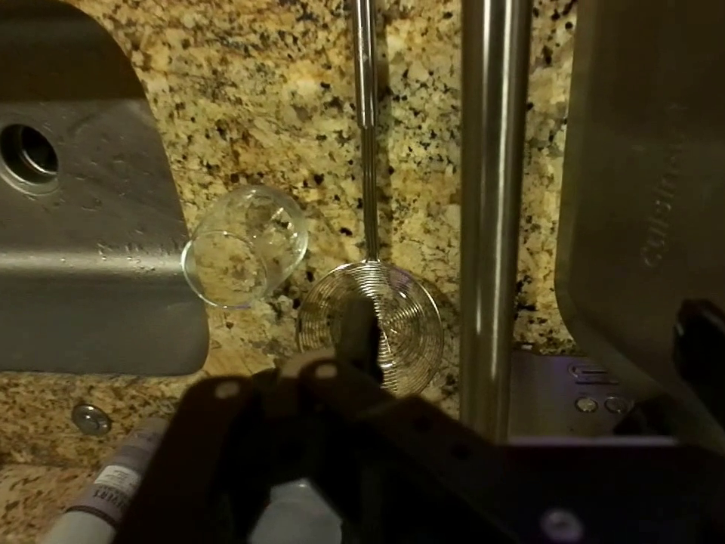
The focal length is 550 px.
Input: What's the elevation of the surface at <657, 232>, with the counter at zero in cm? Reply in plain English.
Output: The surface at <657, 232> is 20.3cm above the counter.
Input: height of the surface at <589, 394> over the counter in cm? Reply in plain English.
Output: Measured up from the counter, the surface at <589, 394> is at 8.0cm.
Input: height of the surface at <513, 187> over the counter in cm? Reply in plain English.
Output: The surface at <513, 187> is 29.6cm above the counter.
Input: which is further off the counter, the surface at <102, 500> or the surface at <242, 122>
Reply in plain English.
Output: The one that's higher is the surface at <102, 500>.
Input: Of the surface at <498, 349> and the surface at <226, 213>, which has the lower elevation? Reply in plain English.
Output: Of the surface at <498, 349> and the surface at <226, 213>, the surface at <226, 213> is lower.
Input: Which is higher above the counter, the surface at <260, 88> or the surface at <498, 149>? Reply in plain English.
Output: Of the surface at <260, 88> and the surface at <498, 149>, the surface at <498, 149> is higher.
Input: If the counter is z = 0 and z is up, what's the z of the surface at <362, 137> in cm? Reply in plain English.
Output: The surface at <362, 137> is 1.9cm above the counter.
